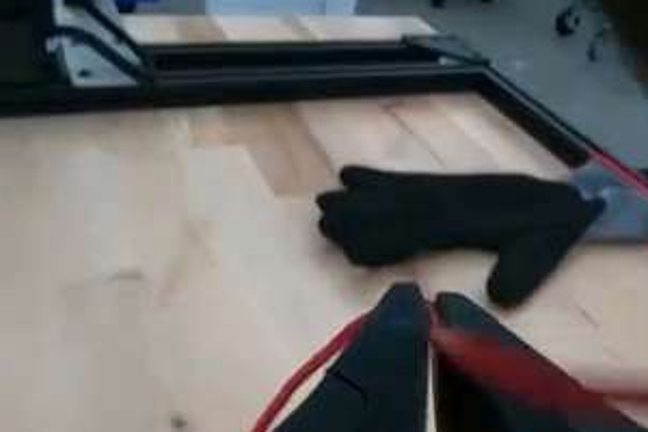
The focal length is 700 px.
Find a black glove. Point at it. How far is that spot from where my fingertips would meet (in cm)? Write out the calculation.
Where the fingertips would meet: at (431, 317), depth ≈ 10.9 cm
Black glove: at (474, 221), depth ≈ 41.1 cm
Forward = object depth − fingertip depth = 41.1 − 10.9 = 30.2 cm
Right of the fingertips ≈ 5.4 cm
Down from the fingertips ≈ -0.5 cm
Straight-line distance = √(forward² + right² + down²) = √(30.2² + 5.4² + (-0.5)²) = 30.7 cm
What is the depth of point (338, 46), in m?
0.60
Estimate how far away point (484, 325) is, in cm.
9.0
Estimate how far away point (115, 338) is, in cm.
31.0
